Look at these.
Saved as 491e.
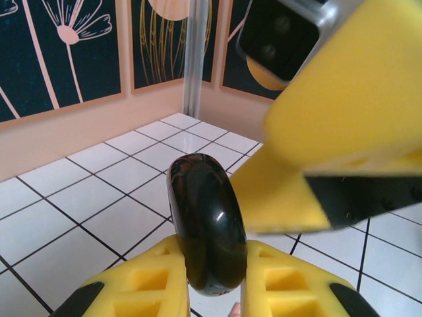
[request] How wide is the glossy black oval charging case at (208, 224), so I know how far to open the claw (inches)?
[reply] 0.8 inches
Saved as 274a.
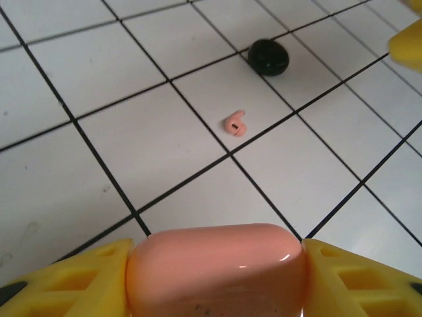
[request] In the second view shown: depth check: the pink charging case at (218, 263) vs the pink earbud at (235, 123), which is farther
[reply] the pink earbud
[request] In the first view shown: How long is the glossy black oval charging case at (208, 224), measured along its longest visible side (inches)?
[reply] 1.8 inches
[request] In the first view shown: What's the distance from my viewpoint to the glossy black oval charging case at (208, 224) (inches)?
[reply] 2.7 inches
